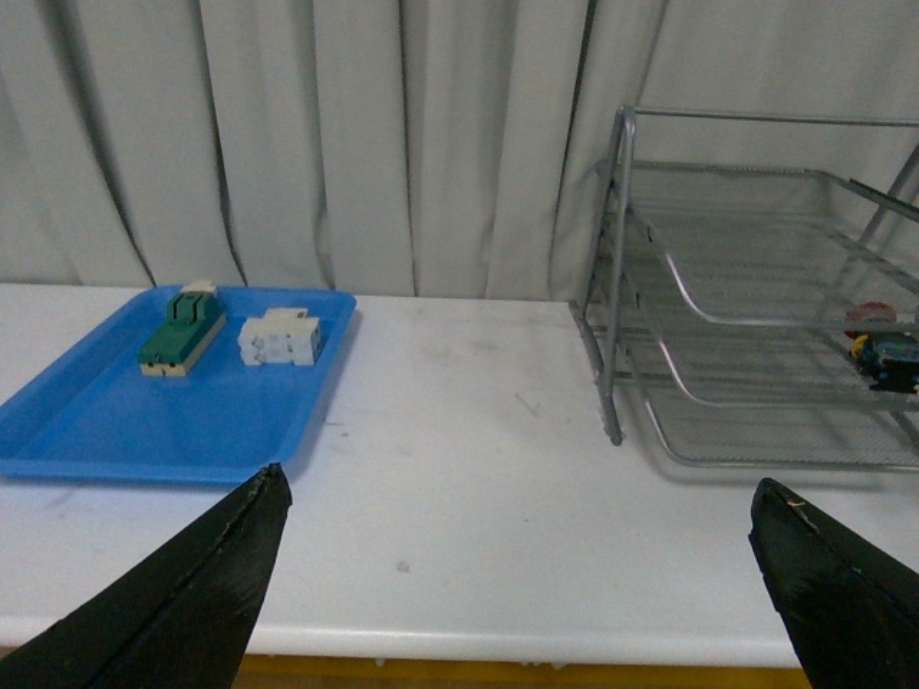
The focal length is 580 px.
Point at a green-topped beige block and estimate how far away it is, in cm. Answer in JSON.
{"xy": [180, 327], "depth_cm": 62.0}
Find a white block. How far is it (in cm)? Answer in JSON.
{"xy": [280, 340], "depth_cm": 59.6}
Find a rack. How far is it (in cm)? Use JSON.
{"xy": [618, 287], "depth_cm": 52.2}
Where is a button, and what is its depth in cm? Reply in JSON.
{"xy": [879, 349], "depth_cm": 46.5}
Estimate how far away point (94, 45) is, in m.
0.580
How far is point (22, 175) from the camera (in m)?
0.675
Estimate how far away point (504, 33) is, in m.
0.574
